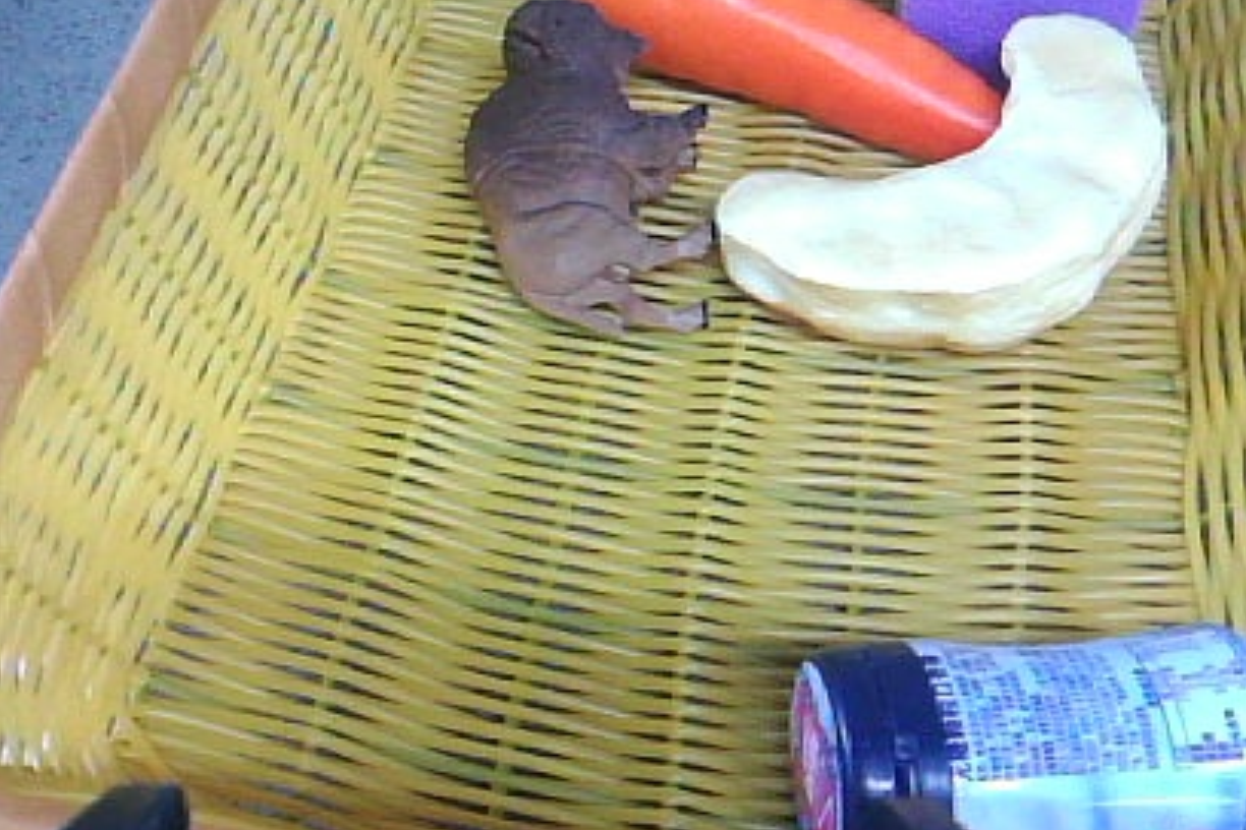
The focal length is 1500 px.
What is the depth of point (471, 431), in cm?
34.9
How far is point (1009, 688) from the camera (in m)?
0.266
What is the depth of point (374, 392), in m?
0.355
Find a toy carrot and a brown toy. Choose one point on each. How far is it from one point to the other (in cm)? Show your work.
Toy carrot: at (731, 19), depth ≈ 39.2 cm
Brown toy: at (563, 157), depth ≈ 36.8 cm
Difference in the image plane ≈ 6.1 cm
Depth difference = 39.2 − 36.8 = 2.4 cm
Straight-line distance = √(difference in the image plane² + depth difference²) = √(6.1² + 2.4²) = 6.6 cm
